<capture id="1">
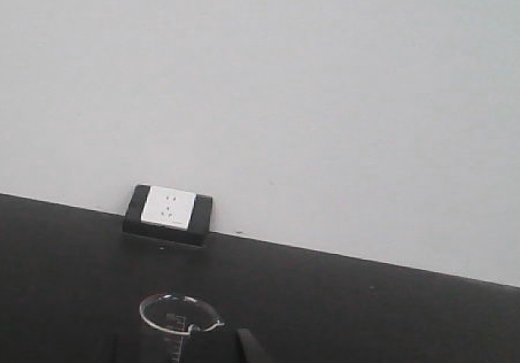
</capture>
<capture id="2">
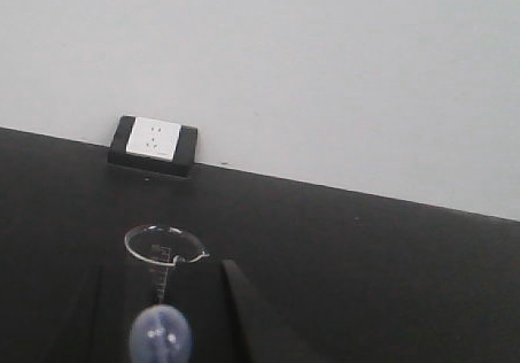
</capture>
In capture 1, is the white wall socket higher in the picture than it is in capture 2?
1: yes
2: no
2: no
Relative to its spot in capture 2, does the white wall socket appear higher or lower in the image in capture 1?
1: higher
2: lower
2: lower
